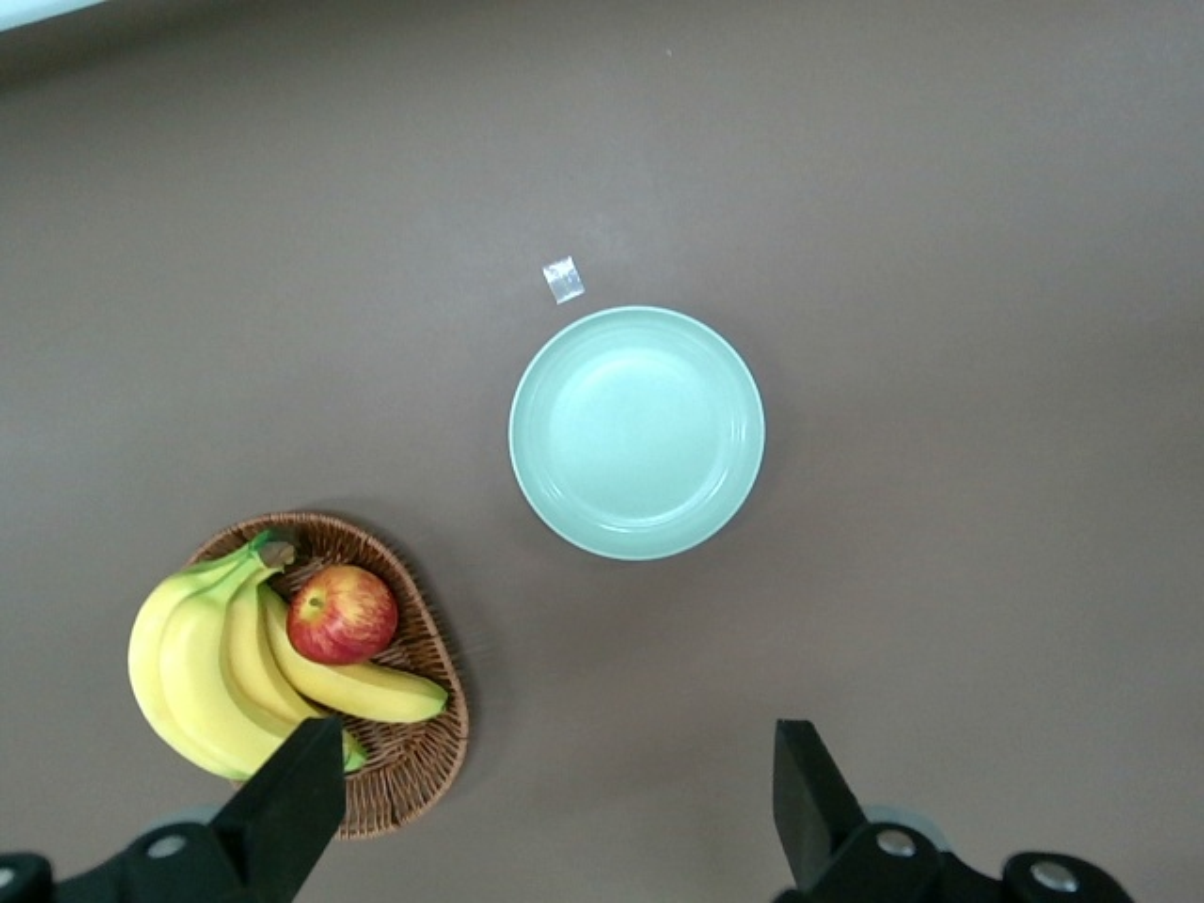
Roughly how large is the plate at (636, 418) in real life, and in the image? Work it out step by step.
Physical size ≈ 19.7 cm
Edge pixels: (510, 433), (764, 433)
Size in pixels = 764 − 510 = 254 px
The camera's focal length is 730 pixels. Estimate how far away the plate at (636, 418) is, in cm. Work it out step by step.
Depth = focal length × physical size ÷ size in pixels = 730 × 19.7 ÷ 254 = 56.6 cm
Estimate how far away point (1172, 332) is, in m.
0.593
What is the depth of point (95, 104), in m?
0.541
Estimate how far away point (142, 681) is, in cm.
49.5
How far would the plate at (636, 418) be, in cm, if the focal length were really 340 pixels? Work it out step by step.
Depth = focal length × physical size ÷ size in pixels = 340 × 19.7 ÷ 254 = 26.4 cm
